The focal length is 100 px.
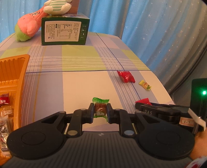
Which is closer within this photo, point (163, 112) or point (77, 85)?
point (163, 112)

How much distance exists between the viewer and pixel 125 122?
75 millimetres

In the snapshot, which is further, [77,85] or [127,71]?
[127,71]

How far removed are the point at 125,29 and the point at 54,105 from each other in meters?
0.728

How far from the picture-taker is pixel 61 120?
0.076 meters

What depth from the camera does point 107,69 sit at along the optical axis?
33.4 centimetres

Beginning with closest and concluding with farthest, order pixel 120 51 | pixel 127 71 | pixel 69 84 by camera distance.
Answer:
1. pixel 69 84
2. pixel 127 71
3. pixel 120 51

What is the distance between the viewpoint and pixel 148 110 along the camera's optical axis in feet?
0.549

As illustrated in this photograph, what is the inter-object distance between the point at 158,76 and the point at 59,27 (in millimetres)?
1097

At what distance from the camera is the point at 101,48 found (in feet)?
1.436

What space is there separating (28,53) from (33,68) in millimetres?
106

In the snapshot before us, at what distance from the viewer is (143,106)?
18.7 cm

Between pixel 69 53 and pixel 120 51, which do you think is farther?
pixel 120 51

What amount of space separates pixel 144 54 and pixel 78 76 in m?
0.776

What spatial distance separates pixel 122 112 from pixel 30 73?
279mm

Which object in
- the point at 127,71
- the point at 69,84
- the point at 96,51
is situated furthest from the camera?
the point at 96,51

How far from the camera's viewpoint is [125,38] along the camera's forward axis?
29.09 inches

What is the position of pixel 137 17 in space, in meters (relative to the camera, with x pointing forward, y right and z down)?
(0.595, 0.289, -0.507)

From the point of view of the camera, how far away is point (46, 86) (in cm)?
22.4

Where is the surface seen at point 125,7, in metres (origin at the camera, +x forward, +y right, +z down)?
(0.491, 0.160, -0.492)

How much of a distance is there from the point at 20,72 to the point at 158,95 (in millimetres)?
461

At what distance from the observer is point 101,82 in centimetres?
28.5

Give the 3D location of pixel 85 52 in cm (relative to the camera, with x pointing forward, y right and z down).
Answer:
(37.7, -6.2, -11.9)
